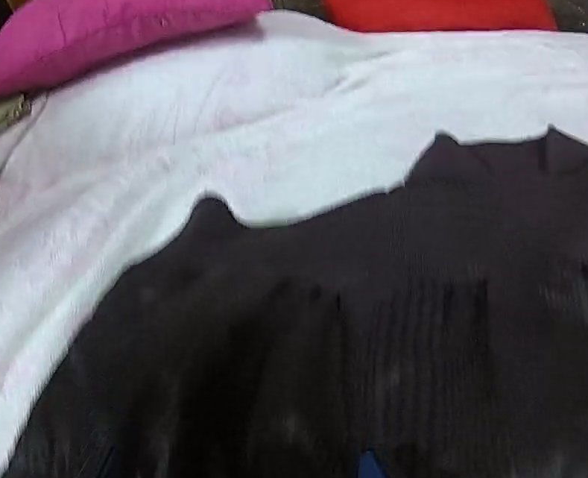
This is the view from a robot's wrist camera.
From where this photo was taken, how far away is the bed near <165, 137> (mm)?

Seen from the camera, the bed near <165, 137> lies at a depth of 528 millimetres.

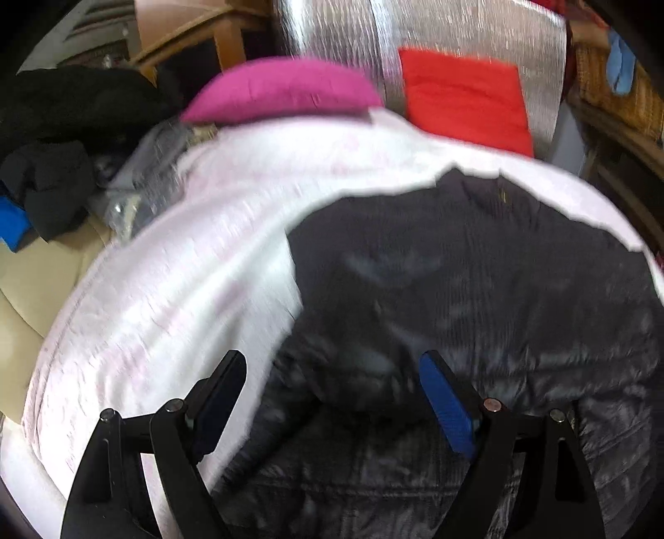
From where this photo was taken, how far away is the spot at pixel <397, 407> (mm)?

Seen from the camera, the spot at pixel <397, 407> lies at a depth of 118 millimetres.

